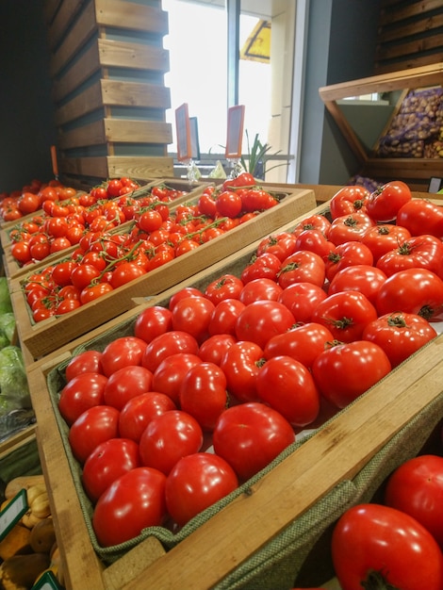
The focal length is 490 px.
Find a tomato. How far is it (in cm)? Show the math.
Pixel: (251, 437)
Edges: (215, 451), (288, 422)
Apparent size = sqrt((288 - 215)^2 + (451 - 422)^2) = 79 px
Real size ≈ 7.9 cm
Depth = focal length * real size / apparent size = 490 * 7.9 / 79 = 49.0 cm
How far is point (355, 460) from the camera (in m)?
0.425
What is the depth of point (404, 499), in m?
0.426
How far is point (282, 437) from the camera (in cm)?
48.2
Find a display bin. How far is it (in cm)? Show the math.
Pixel: (152, 280)
Edges: (22, 339), (313, 201)
Apparent size = sqrt((313 - 22)^2 + (339 - 201)^2) = 322 px
Real size ≈ 51.9 cm
Depth = focal length * real size / apparent size = 490 * 51.9 / 322 = 79.0 cm
